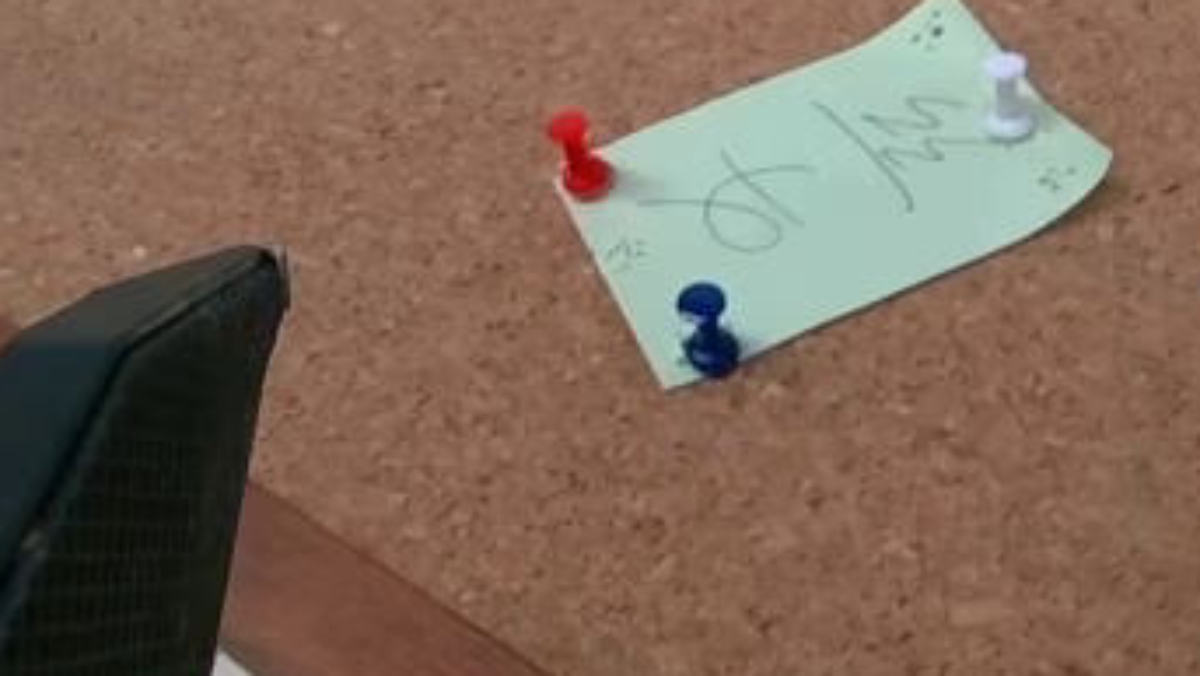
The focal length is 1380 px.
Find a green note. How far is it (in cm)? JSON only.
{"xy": [830, 180], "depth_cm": 21.3}
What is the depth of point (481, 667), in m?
0.16
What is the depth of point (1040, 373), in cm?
18.4
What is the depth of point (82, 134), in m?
0.25
